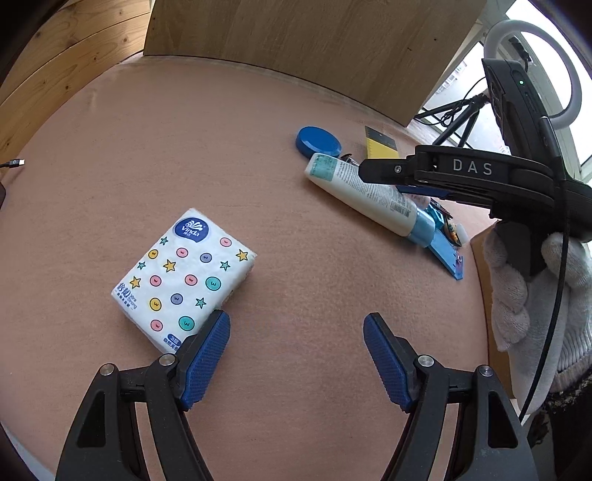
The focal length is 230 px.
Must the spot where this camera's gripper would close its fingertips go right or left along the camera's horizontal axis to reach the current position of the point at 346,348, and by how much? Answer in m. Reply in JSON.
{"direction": "right", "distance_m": 0.036}

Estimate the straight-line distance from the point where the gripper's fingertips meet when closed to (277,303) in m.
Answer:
0.023

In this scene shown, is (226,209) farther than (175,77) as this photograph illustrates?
No

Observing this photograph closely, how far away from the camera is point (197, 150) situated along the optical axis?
178 millimetres

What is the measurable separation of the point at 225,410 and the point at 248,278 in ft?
0.292

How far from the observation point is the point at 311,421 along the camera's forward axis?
122 mm

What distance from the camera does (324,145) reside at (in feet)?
0.720

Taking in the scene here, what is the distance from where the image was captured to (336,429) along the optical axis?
0.124m

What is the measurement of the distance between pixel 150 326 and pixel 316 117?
0.293m

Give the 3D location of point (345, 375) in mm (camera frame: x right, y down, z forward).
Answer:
(34, 88, 143)

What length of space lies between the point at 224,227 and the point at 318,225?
3.01 inches

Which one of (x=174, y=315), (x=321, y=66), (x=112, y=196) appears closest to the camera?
(x=174, y=315)

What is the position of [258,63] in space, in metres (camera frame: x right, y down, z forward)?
(-0.067, -0.328, 0.290)

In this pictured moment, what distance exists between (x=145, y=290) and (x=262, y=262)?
0.269 ft

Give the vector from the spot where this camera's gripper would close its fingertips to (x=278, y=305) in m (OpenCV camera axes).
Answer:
(-0.012, 0.001, 0.019)

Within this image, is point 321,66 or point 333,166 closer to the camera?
point 333,166

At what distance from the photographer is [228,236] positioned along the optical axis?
0.415ft

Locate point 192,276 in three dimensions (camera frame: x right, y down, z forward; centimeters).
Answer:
(-5.5, 1.3, 11.0)

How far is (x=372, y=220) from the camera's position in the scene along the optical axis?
214mm

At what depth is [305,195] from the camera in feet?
0.648

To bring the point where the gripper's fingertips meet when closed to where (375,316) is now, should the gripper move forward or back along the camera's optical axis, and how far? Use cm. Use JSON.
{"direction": "back", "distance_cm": 2.6}

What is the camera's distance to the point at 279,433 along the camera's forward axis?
112mm

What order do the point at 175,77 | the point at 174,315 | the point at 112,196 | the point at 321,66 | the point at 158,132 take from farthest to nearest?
1. the point at 321,66
2. the point at 175,77
3. the point at 158,132
4. the point at 112,196
5. the point at 174,315

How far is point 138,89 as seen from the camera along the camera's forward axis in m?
0.188

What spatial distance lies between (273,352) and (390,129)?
37.2 cm

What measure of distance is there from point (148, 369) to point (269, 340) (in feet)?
0.278

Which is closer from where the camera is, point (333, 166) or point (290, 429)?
point (290, 429)
